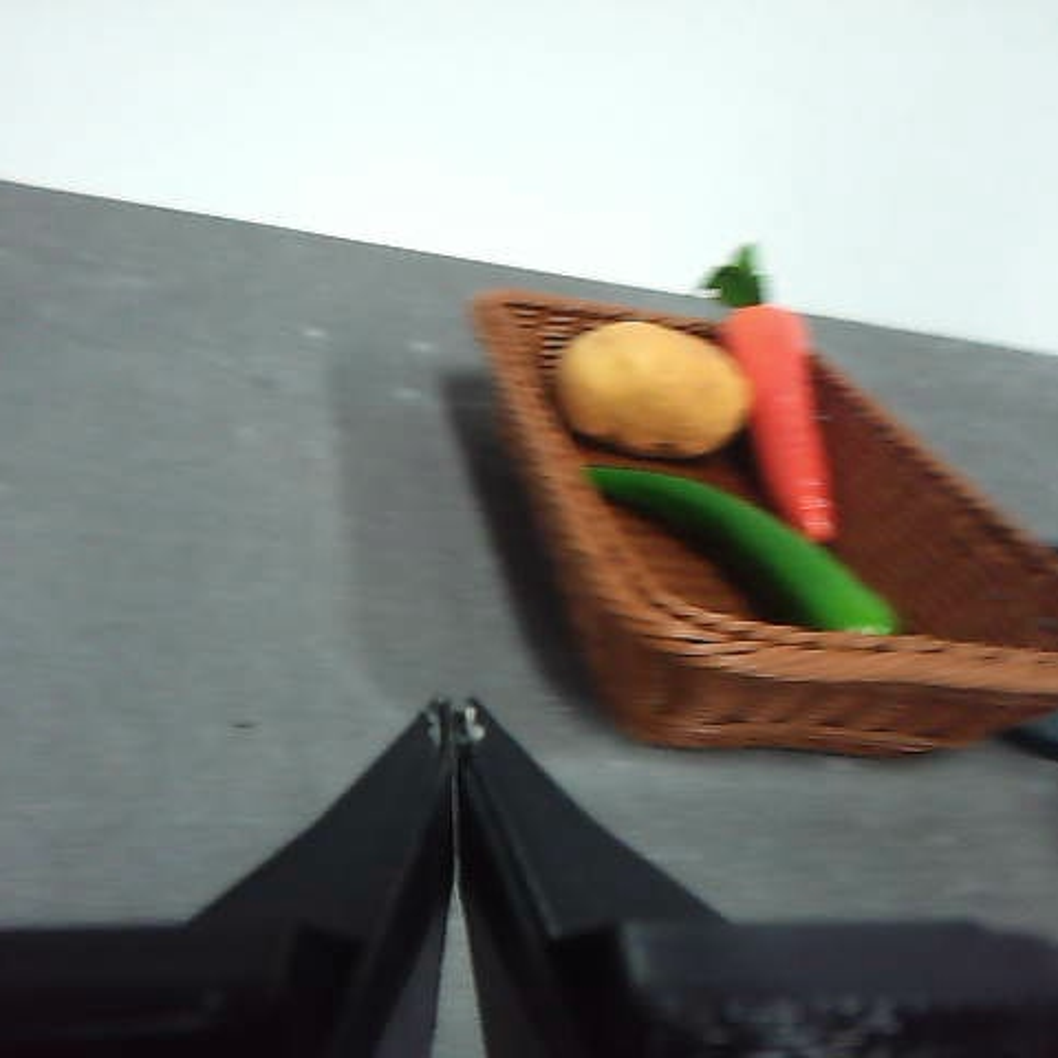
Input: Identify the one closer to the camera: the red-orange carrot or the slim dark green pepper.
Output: the slim dark green pepper
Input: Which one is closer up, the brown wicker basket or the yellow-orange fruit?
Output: The brown wicker basket, by the look of it.
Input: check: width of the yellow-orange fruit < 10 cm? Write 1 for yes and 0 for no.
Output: 1
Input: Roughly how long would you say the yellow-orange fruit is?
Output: About 9.0 cm, I think.
